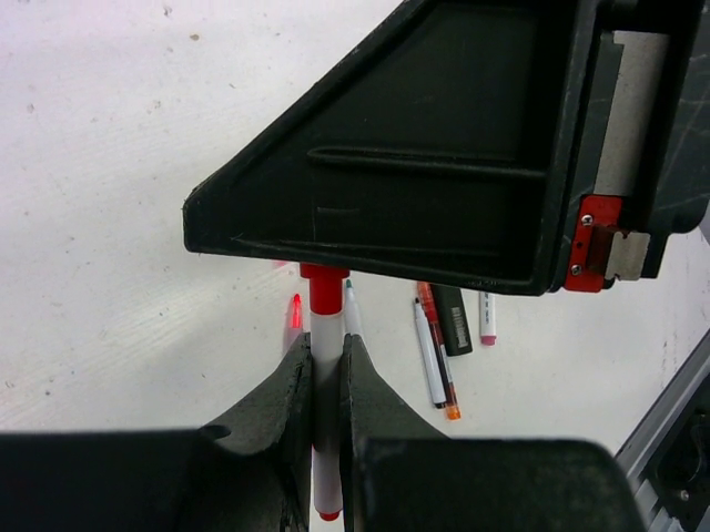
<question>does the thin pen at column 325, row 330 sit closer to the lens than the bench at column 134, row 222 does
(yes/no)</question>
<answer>yes</answer>
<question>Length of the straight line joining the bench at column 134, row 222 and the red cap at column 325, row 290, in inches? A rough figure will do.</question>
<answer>9 inches</answer>
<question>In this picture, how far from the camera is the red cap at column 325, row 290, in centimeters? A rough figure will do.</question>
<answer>12 centimeters</answer>
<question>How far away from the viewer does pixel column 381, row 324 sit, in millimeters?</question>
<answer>337 millimeters</answer>
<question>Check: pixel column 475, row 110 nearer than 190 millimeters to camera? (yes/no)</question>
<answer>yes</answer>
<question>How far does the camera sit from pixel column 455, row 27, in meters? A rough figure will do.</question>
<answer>0.09 meters</answer>
